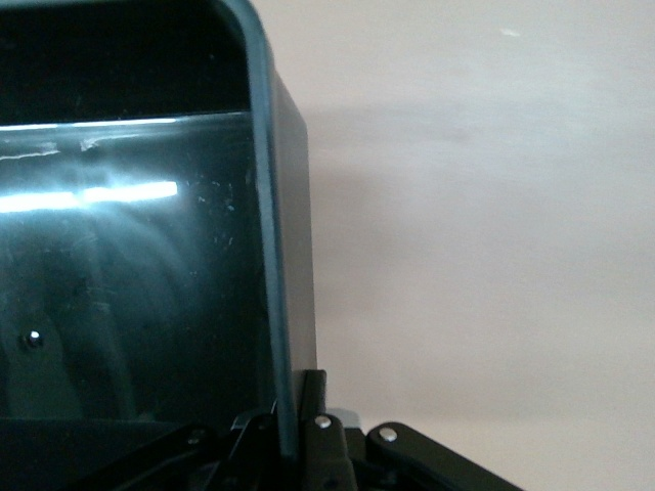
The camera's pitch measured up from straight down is 13°.
